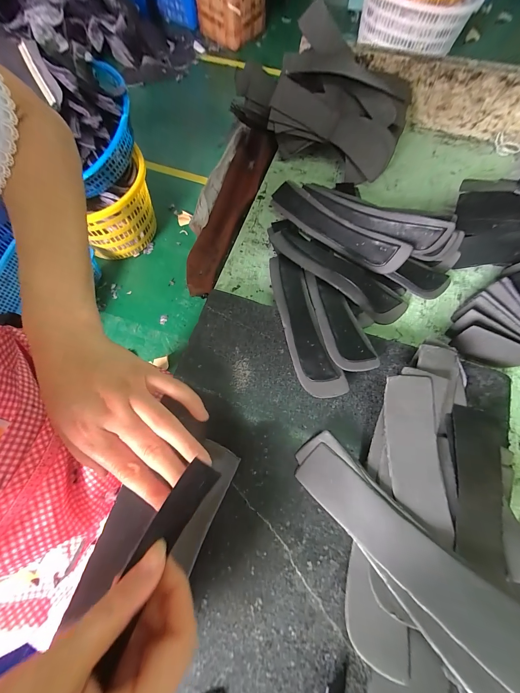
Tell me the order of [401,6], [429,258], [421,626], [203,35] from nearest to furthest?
[421,626] < [429,258] < [401,6] < [203,35]

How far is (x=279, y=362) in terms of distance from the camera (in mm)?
246

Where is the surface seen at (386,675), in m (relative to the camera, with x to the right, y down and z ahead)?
(0.079, 0.205, 0.159)

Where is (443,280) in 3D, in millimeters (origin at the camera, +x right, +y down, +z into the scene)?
(203, -73, 283)

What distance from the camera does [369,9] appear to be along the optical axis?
1.62 meters

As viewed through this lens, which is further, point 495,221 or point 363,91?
point 363,91

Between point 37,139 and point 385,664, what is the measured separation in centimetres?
46.6

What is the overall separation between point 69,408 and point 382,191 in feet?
1.41

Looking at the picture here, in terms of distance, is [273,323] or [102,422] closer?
[102,422]

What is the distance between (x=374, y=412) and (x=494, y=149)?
437mm

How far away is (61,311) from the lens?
0.713 ft

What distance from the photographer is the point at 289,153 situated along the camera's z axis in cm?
35.7

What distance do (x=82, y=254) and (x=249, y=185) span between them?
250 mm

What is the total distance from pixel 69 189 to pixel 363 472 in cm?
35.9

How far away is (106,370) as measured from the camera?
8.00 inches

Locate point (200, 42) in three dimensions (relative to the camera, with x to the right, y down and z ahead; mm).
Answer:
(-404, -2061, 1731)

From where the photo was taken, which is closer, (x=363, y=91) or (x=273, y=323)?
(x=273, y=323)

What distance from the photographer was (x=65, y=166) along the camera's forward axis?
0.776 ft

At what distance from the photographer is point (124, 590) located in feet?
0.46

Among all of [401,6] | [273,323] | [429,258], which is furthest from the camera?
[401,6]

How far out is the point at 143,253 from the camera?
119.9cm

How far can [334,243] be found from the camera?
11.98 inches

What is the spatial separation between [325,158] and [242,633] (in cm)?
51.4
